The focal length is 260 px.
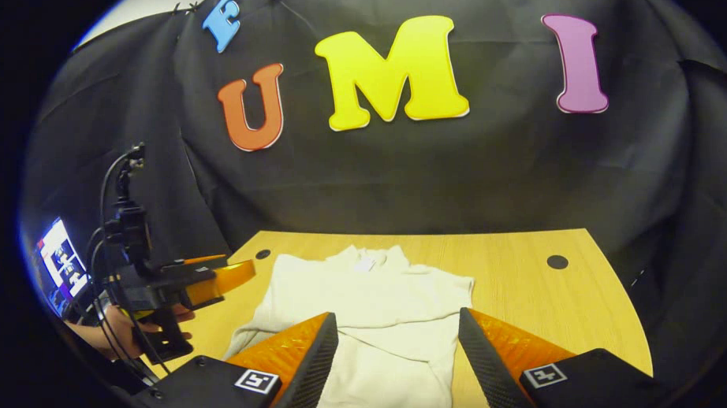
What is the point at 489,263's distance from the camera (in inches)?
20.67

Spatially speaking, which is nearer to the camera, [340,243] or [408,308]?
[408,308]

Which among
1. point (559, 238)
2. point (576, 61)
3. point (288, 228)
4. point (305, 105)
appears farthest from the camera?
point (288, 228)

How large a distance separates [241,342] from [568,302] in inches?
25.36

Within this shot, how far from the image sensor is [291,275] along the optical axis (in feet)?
1.785

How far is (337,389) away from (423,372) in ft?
0.449

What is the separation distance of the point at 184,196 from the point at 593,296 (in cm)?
137.3

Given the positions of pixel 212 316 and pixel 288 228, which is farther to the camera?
pixel 288 228

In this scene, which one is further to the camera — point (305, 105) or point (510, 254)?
point (305, 105)

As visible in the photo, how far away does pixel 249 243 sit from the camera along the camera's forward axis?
0.893m

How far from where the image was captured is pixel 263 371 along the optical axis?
0.259ft

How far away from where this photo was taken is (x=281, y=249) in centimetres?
80.7

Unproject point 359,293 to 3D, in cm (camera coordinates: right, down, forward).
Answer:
(-1.1, 21.3, 50.9)

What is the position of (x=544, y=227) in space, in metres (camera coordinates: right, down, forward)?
(0.498, 0.072, 0.575)

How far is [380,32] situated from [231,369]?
2.344ft

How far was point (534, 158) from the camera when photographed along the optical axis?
509mm

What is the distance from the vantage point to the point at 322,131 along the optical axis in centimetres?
68.3

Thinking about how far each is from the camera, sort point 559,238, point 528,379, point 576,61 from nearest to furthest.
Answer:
point 528,379 < point 576,61 < point 559,238

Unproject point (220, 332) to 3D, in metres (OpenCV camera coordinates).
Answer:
(-0.338, 0.323, 0.442)

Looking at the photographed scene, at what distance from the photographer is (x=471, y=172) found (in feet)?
1.930

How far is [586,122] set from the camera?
0.407 metres

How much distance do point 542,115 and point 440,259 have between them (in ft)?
1.550

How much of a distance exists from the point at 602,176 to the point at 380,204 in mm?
642
